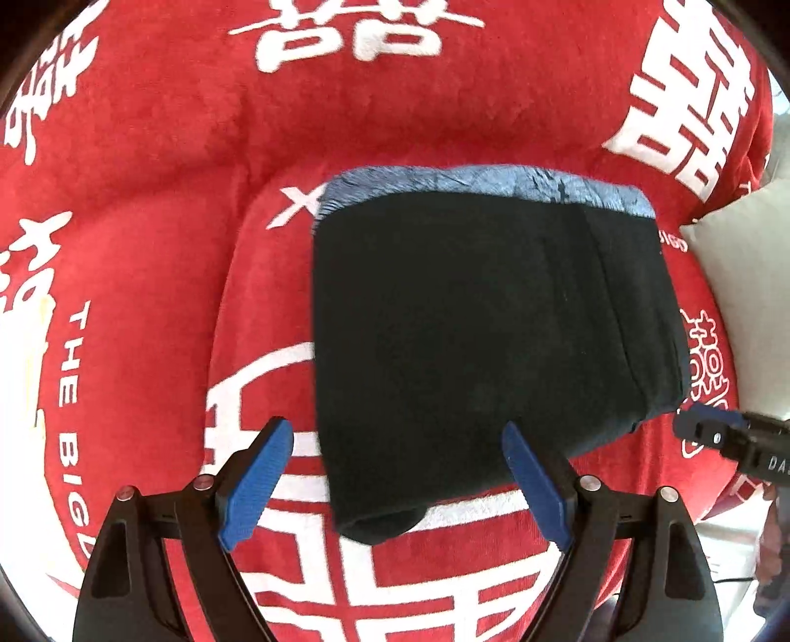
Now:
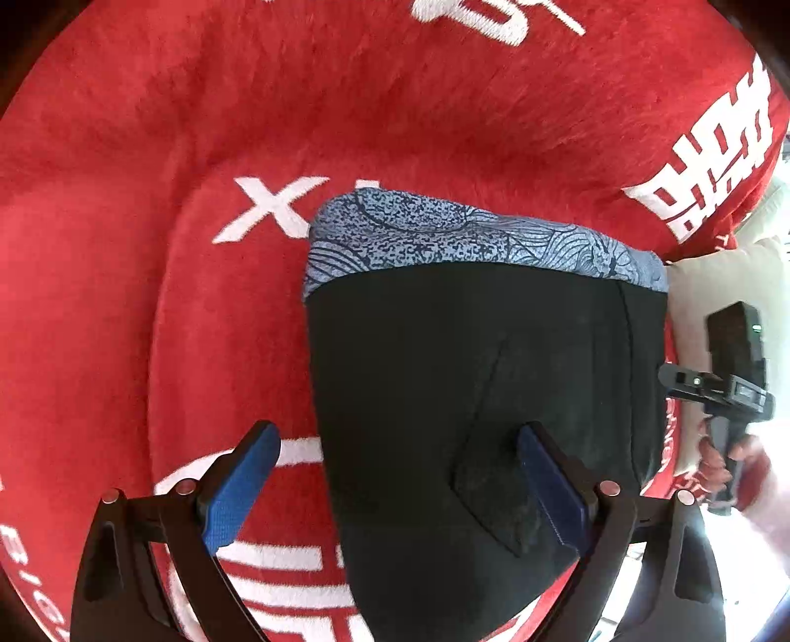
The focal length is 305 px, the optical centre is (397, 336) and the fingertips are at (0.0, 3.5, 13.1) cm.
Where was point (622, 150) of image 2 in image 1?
[576, 107]
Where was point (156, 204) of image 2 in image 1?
[226, 211]
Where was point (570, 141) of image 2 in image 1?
[523, 111]
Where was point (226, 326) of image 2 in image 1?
[274, 283]
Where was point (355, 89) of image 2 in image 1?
[344, 116]
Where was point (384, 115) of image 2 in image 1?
[371, 129]
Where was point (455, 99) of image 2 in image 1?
[415, 105]
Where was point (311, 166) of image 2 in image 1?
[331, 174]
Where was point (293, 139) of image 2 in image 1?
[315, 158]
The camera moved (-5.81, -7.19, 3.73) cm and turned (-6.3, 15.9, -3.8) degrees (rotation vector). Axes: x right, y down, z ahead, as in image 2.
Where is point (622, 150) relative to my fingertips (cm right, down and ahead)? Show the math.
Match in image 1: (576, 107)
Lens distortion: too large to triangulate
Depth ≈ 16.3 cm
Right of the camera ≈ 18.5 cm
Down from the camera ≈ -15.3 cm
From the fingertips = (right, down, depth) − fingertips = (18.5, -15.3, 16.3) − (0.0, 3.5, 13.1) = (18.5, -18.8, 3.2) cm
If I closed now, would that point be between the fingertips? no
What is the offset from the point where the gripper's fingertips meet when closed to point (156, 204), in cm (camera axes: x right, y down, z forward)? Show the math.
Match in image 1: (226, 211)
Lens distortion: too large to triangulate
Depth ≈ 13.8 cm
Right of the camera ≈ -15.7 cm
Down from the camera ≈ -8.6 cm
From the fingertips = (right, down, depth) − fingertips = (-15.7, -8.6, 13.8) − (0.0, 3.5, 13.1) = (-15.7, -12.1, 0.7) cm
If I closed now, would that point be between the fingertips? no
